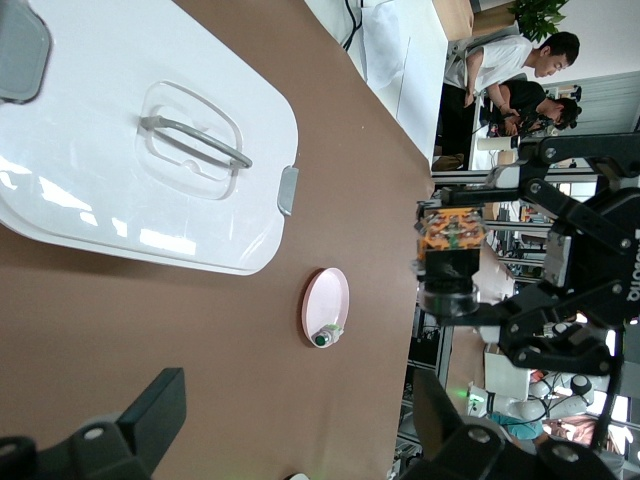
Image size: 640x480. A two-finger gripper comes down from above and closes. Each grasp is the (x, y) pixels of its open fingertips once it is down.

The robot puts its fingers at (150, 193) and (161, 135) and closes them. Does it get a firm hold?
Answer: No

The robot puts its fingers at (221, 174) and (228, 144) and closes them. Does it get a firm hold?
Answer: Yes

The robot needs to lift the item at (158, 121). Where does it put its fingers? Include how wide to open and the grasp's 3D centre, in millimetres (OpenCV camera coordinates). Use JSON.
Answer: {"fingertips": [[191, 172], [202, 120]], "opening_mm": 53, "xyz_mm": [-121, -94, 370]}

